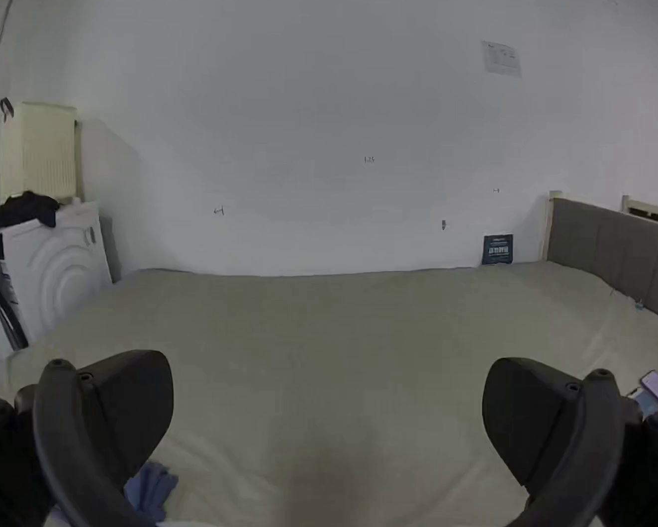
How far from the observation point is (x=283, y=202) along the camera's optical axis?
44.45 inches

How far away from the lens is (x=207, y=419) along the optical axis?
0.45 metres

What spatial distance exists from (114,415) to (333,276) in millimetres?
1093

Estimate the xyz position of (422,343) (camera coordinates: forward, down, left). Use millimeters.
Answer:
(682, 207, -234)

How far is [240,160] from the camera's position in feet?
3.50

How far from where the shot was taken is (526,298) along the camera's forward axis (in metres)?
0.82

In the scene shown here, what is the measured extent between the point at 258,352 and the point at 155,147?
101.2cm

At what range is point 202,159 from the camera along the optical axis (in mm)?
1061

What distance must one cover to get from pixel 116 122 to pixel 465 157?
1.64 m

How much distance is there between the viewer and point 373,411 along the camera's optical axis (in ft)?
1.61

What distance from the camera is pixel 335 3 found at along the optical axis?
839 mm

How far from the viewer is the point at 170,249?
1.19 m

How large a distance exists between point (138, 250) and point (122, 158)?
0.46 metres

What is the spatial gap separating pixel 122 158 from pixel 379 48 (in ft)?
4.17

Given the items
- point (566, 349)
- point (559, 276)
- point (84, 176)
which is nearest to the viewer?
point (566, 349)

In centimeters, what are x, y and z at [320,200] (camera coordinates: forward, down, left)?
(112.8, -25.7, 3.5)

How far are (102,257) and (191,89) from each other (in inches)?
34.09

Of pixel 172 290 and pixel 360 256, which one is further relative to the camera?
pixel 360 256

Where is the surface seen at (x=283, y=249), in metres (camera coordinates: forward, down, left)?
(1.193, -0.060, 0.195)

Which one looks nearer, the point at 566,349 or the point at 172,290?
the point at 566,349

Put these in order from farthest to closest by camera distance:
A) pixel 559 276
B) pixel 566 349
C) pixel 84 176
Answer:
pixel 84 176 → pixel 559 276 → pixel 566 349

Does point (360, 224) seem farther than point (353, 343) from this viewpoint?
Yes

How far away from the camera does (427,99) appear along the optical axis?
38.99 inches
